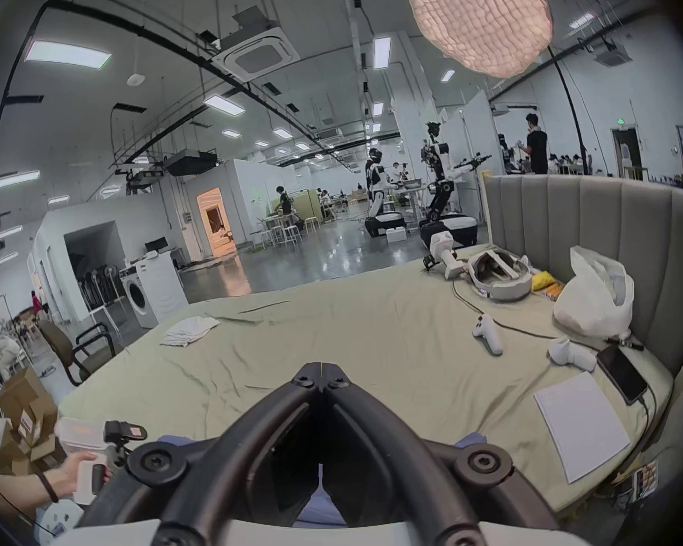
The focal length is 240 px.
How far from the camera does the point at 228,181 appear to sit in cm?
677.0

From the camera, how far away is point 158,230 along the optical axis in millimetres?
6321

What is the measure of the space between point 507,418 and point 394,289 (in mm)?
679

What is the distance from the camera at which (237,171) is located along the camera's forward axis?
6575 mm

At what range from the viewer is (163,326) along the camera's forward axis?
111.0cm

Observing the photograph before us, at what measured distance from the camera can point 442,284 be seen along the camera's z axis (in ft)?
2.893

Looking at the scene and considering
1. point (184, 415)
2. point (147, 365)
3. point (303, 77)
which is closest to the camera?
point (184, 415)

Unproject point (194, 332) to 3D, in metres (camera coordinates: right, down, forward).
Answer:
(-0.647, 0.274, 0.897)

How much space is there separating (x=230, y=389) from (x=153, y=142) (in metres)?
6.446

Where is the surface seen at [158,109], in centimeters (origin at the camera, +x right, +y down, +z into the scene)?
(-525.5, -474.4, 435.2)

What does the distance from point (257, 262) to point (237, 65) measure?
149.10 inches

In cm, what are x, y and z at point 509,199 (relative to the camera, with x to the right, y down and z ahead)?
(73.0, -30.3, 83.3)

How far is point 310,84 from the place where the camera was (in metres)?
6.251

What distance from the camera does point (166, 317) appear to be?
2.333m

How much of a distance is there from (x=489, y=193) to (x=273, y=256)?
4.618 m

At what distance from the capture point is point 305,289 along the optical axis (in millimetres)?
1195

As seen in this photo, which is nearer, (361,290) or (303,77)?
(361,290)

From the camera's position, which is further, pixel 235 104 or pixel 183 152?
pixel 183 152

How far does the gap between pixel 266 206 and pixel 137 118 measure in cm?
536.1

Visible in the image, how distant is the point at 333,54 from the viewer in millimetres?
4835

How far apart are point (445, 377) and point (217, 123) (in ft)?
31.641

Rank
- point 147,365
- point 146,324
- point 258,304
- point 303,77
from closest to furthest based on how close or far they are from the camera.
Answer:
1. point 147,365
2. point 258,304
3. point 146,324
4. point 303,77

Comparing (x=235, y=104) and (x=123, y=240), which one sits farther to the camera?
(x=123, y=240)
